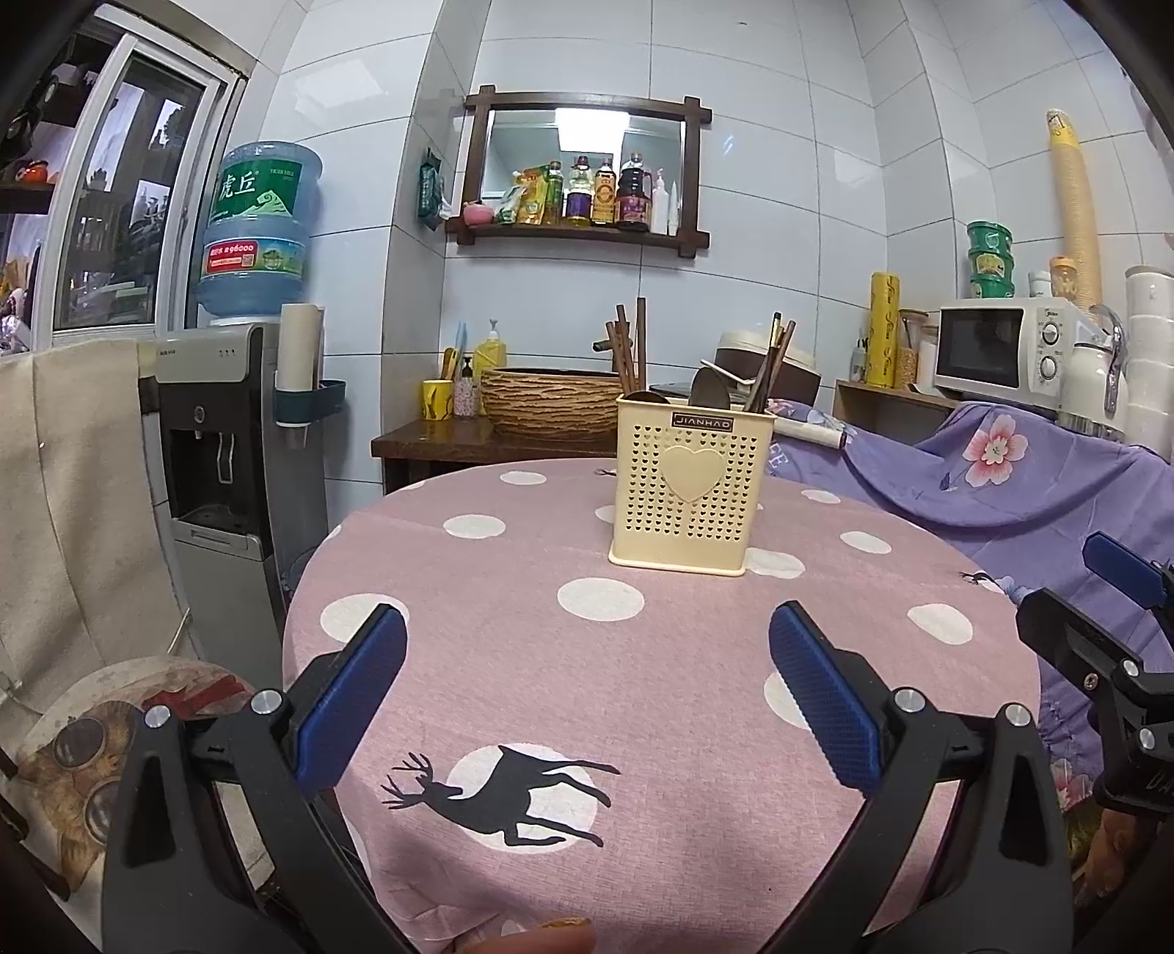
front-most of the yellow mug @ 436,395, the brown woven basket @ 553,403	the brown woven basket
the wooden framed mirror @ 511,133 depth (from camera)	113 cm
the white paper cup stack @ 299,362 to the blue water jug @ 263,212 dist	34 cm
